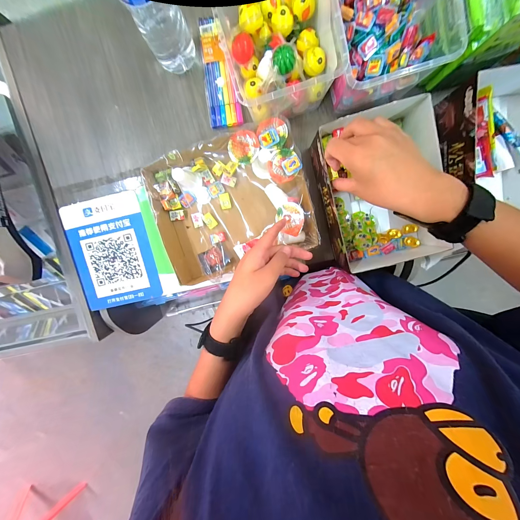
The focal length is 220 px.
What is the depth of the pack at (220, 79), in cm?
36.2
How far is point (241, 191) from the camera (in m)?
0.338
